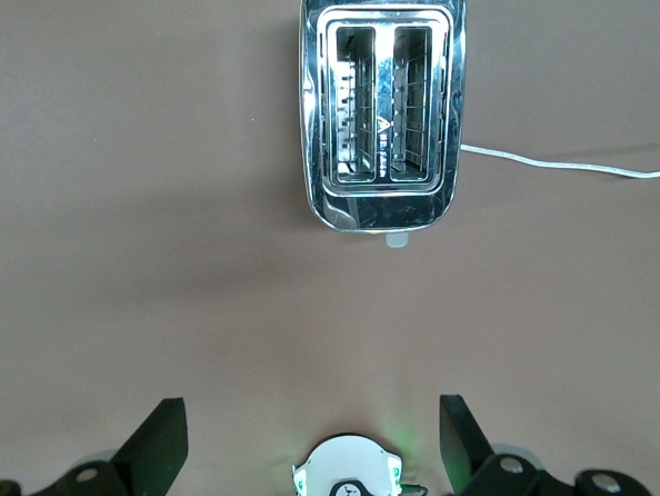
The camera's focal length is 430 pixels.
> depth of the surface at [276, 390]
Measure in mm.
701mm
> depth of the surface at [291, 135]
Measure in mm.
579mm
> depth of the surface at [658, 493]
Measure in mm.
797mm
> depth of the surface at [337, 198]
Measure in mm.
424mm
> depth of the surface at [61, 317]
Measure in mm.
649mm
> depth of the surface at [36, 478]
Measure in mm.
740mm
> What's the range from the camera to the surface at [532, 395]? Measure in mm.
719mm
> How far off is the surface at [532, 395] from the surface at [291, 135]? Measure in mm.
583mm
